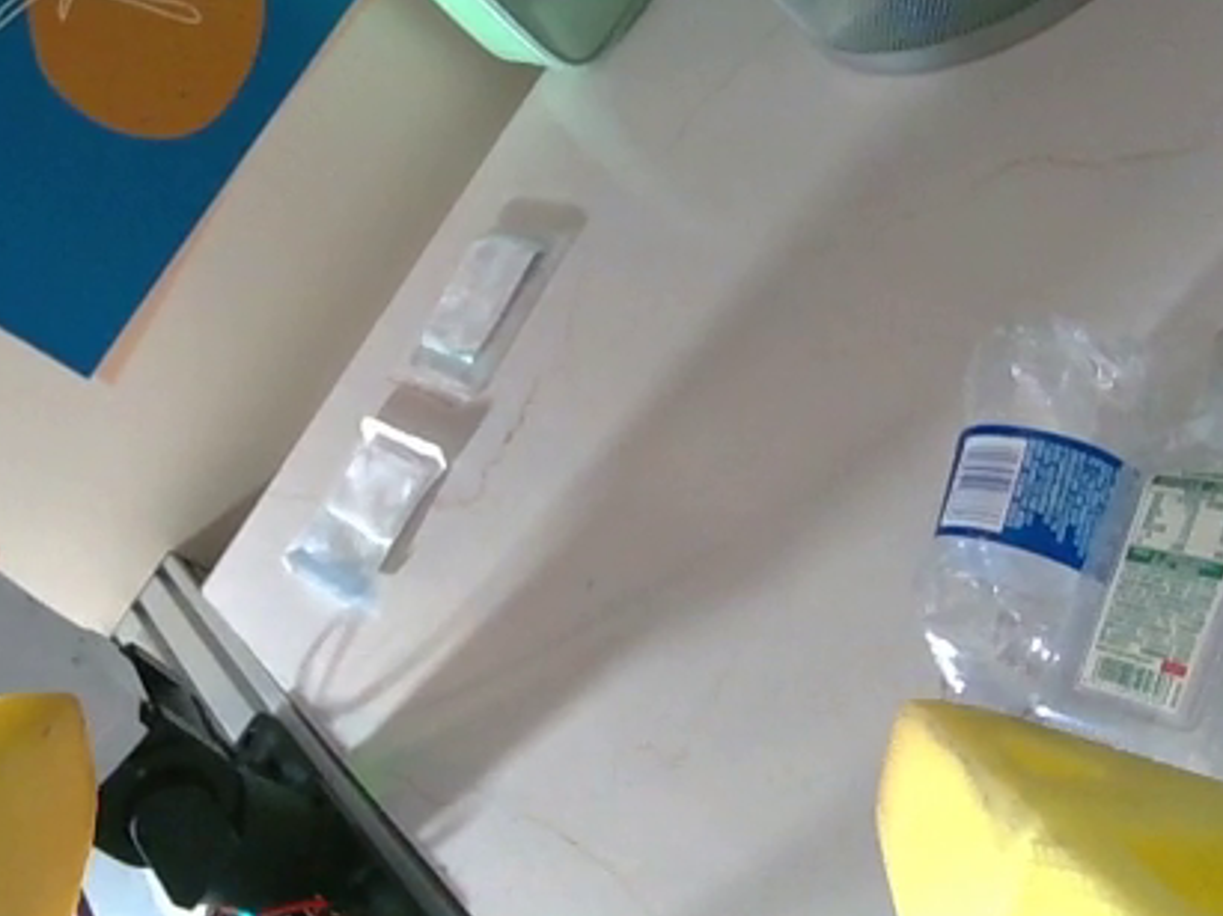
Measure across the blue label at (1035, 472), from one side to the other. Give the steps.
Physical size ≈ 3.9 cm
Edges: (1017, 545), (1046, 432)
Apparent size = √((1046 - 1017)² + (545 - 432)²) = 117 px
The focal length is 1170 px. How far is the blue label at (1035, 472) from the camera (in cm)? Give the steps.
Distance = focal length × physical size / apparent size = 1170 × 3.9 / 117 = 39.0 cm
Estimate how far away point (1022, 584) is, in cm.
36.9
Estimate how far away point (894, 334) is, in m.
0.51
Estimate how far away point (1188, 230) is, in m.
0.44
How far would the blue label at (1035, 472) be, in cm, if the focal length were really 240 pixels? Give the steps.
Distance = focal length × physical size / apparent size = 240 × 3.9 / 117 = 8.0 cm
